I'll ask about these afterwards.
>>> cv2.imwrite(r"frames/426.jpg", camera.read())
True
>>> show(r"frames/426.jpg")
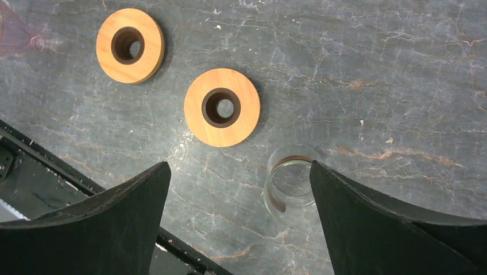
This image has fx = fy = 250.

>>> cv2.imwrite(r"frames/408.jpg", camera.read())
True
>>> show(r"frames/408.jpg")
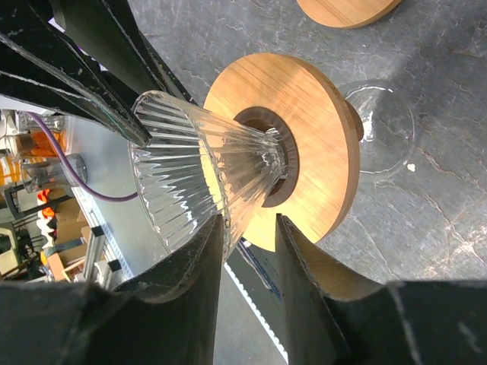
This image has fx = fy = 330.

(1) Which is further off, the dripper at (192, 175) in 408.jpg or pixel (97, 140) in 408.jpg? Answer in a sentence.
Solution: Checking the dripper at (192, 175) in 408.jpg against pixel (97, 140) in 408.jpg, the farther from the camera turns out to be pixel (97, 140) in 408.jpg.
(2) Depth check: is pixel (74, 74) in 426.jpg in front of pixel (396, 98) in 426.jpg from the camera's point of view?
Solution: No.
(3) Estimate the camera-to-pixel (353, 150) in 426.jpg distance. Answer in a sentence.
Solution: Pixel (353, 150) in 426.jpg is at a depth of 371 millimetres.
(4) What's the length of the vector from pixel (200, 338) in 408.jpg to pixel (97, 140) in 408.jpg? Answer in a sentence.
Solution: Pixel (200, 338) in 408.jpg and pixel (97, 140) in 408.jpg sit about 779 millimetres from each other.
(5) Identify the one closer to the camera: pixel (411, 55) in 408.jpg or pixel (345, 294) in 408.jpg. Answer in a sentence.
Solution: Of pixel (411, 55) in 408.jpg and pixel (345, 294) in 408.jpg, nearest the camera position is pixel (345, 294) in 408.jpg.
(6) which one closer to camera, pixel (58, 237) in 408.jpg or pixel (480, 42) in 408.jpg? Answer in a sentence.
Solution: Out of pixel (58, 237) in 408.jpg and pixel (480, 42) in 408.jpg, closest to the camera is pixel (480, 42) in 408.jpg.
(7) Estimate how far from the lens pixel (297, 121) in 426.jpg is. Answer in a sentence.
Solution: The range from the camera to pixel (297, 121) in 426.jpg is 384 millimetres.
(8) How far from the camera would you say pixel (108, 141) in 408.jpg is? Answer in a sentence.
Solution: From the lens, pixel (108, 141) in 408.jpg is about 726 millimetres away.
